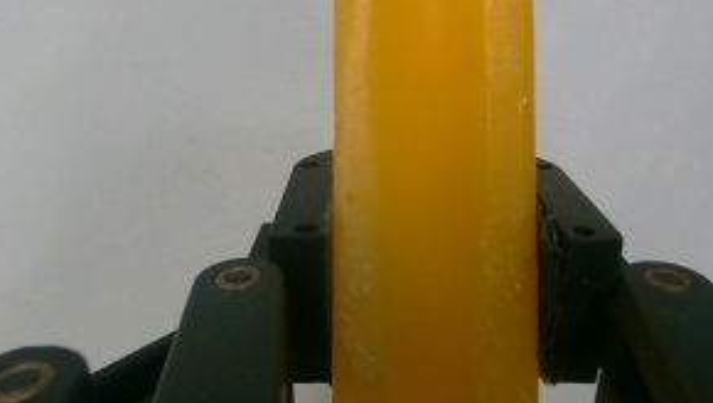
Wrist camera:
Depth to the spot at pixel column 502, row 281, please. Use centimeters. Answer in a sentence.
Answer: Along the camera's viewing axis, the spot at pixel column 502, row 281 is 8.2 centimeters out.
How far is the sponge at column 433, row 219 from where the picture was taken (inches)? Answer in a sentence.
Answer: The sponge at column 433, row 219 appears at a camera distance of 3.3 inches.
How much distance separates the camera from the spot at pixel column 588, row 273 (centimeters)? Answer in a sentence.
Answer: From the lens, the spot at pixel column 588, row 273 is about 7.7 centimeters away.
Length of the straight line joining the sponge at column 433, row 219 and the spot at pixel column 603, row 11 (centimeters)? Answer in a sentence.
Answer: The estimated distance from the spot at pixel column 603, row 11 to the sponge at column 433, row 219 is 16.7 centimeters.
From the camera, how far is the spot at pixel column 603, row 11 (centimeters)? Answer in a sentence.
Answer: The spot at pixel column 603, row 11 sits 20.4 centimeters from the camera.
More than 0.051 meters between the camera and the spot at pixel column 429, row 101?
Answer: yes
